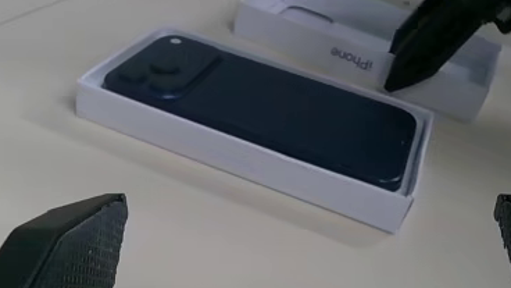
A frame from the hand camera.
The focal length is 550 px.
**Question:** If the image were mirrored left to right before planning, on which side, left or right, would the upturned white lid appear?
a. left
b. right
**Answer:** a

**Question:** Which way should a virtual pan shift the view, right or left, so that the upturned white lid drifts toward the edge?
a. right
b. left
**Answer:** b

